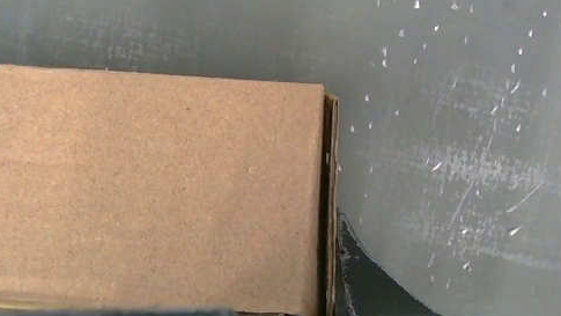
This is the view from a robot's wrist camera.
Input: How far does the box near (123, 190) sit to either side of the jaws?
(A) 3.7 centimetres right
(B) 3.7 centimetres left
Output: B
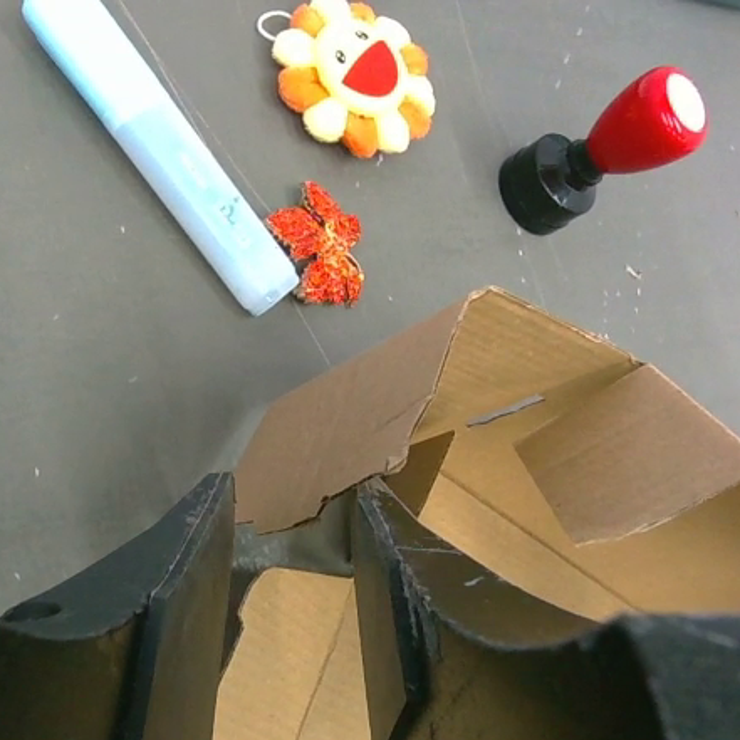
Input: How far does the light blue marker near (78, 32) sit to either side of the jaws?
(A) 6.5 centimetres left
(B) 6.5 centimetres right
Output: A
